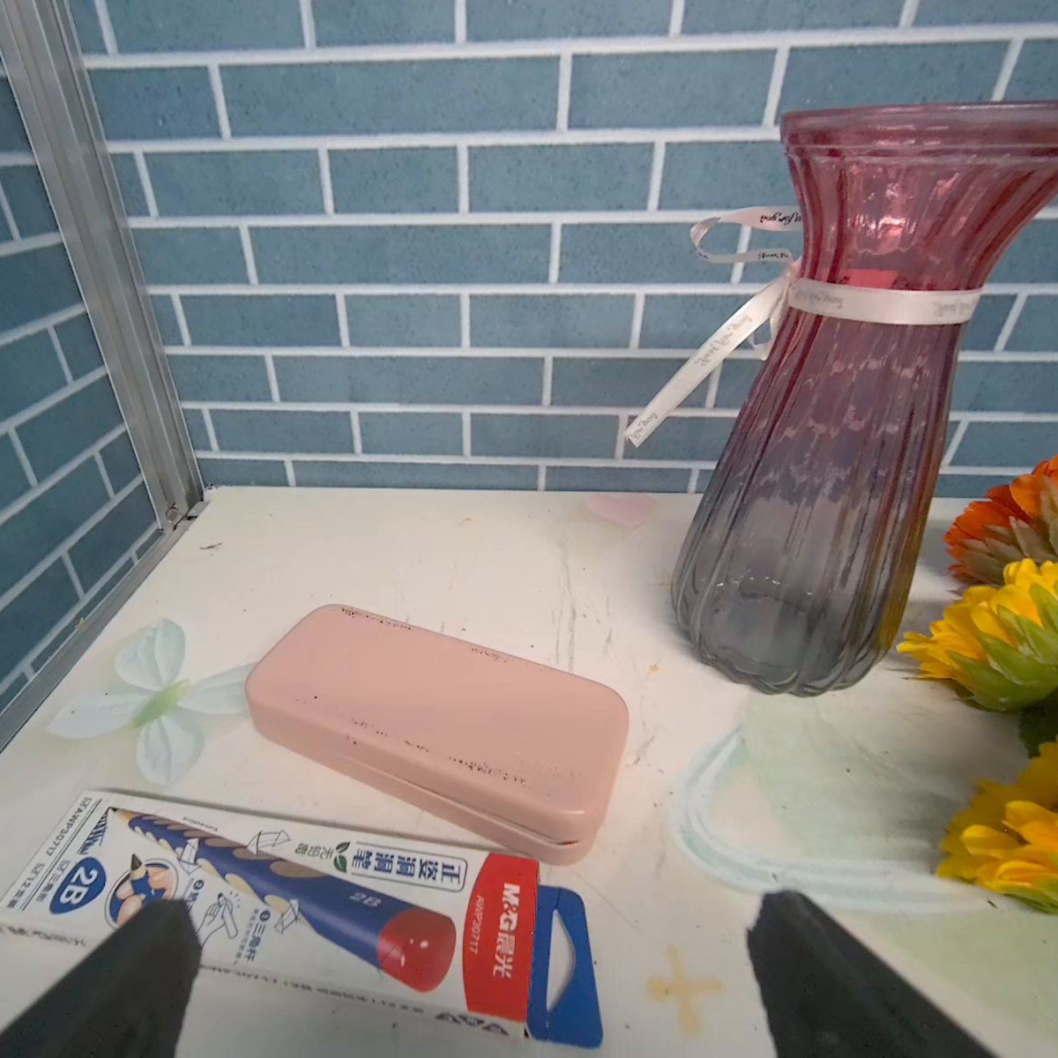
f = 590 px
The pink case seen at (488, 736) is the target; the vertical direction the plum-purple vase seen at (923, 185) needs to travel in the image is down.
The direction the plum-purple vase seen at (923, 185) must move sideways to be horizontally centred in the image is left.
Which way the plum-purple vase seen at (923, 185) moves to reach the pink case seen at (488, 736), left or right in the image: left.
